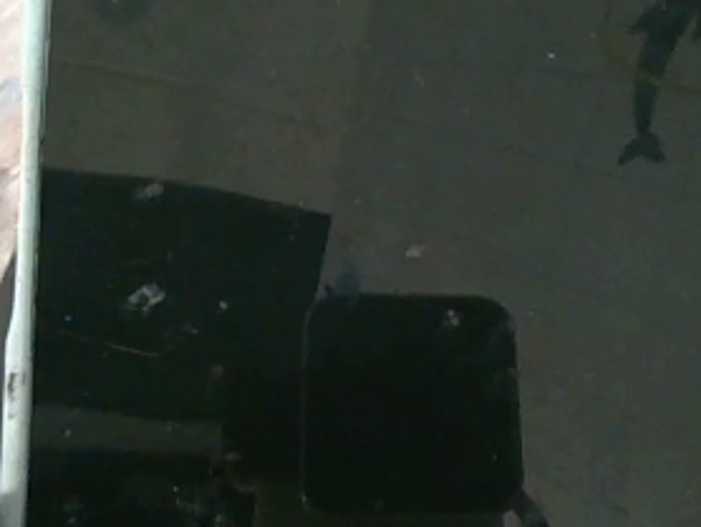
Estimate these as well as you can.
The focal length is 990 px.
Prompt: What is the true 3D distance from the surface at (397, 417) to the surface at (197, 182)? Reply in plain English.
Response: They're about 0.029m apart.

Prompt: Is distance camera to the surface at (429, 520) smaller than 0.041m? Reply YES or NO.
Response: NO

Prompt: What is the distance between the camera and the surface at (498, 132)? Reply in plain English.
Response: Approximately 0.096m.

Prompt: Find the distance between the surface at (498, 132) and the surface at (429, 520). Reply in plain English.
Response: roughly 0.037m

